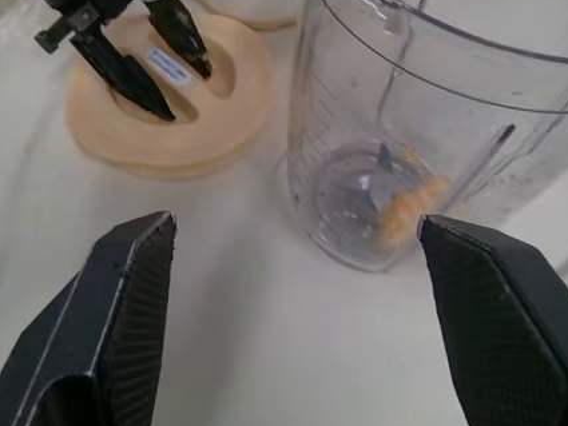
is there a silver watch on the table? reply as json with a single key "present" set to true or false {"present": false}
So how far away from us is the point at x=235, y=91 in this picture? 34.5 cm
i need the depth for the surface at x=245, y=199 31.5 cm
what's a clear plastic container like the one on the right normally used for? holding food or liquids
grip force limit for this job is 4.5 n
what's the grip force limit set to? the grip force limit is 4.5 n.
The surface at x=58, y=229 farther than the surface at x=467, y=226 by? 19.7 cm
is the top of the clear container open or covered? the top of the clear container is open.
